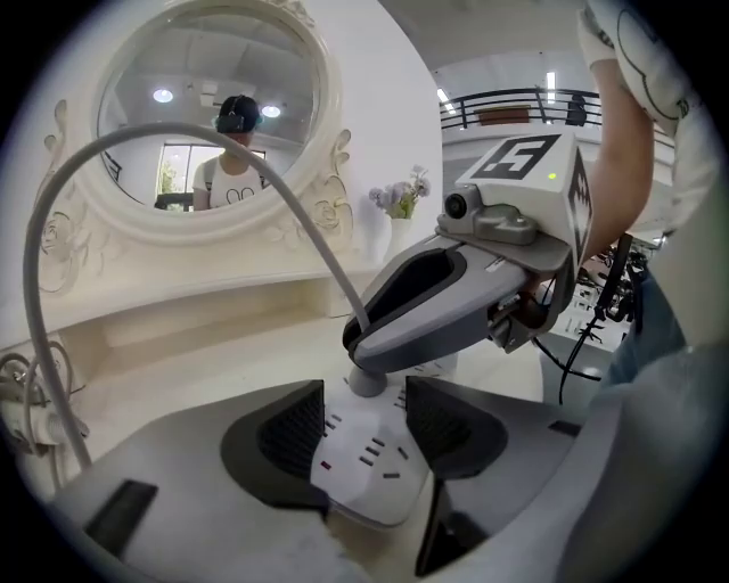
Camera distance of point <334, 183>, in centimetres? 35.5 cm.
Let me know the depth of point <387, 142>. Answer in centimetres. I'd estimate 47.3 cm.
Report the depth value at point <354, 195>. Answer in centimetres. Around 43.5 cm.
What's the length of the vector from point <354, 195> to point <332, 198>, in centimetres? Estimated: 9.6 cm.
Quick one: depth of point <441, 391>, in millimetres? 56 mm, roughly.
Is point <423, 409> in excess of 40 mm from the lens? yes
